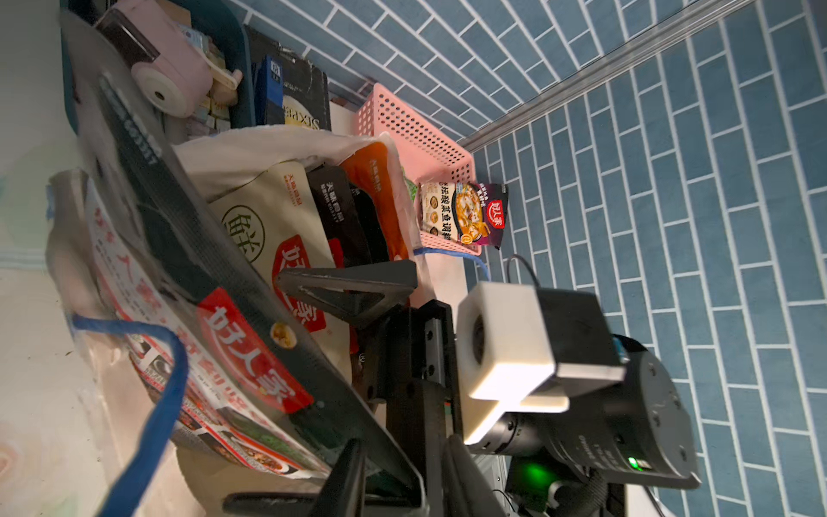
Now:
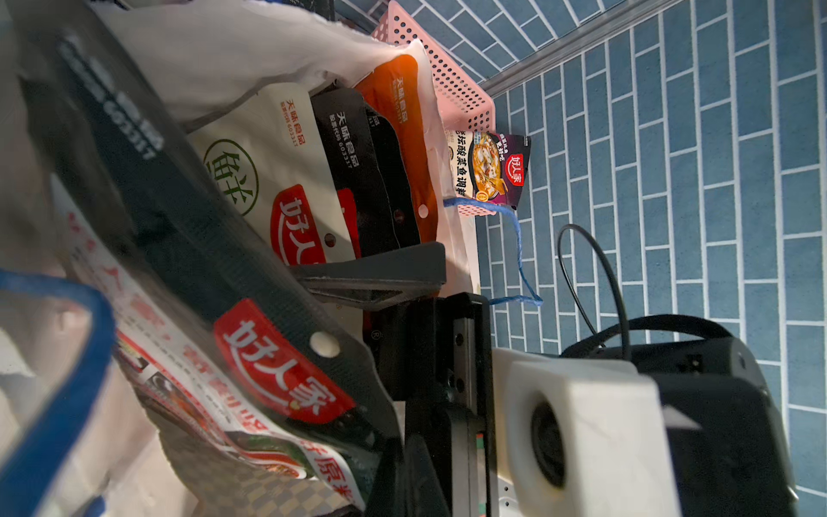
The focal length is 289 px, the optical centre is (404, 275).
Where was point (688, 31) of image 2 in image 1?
[632, 95]
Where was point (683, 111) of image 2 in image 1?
[637, 160]
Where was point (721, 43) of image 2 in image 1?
[660, 105]
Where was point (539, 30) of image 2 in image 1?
[507, 97]
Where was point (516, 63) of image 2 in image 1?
[490, 123]
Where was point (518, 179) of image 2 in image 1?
[499, 222]
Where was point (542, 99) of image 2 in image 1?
[515, 152]
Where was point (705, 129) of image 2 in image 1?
[657, 175]
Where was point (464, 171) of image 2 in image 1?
[448, 217]
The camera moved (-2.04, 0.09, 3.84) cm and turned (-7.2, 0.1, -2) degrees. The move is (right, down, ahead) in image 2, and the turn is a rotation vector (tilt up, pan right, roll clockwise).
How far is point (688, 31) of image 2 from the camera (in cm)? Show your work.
Same point in image 1: (632, 95)
Lens distortion: small, but non-square pixels can throw off triangulation
Estimated depth ≈ 50.7 cm
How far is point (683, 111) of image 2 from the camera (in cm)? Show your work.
Same point in image 1: (637, 160)
Lens distortion: small, but non-square pixels can throw off triangulation
Estimated depth ≈ 52.0 cm
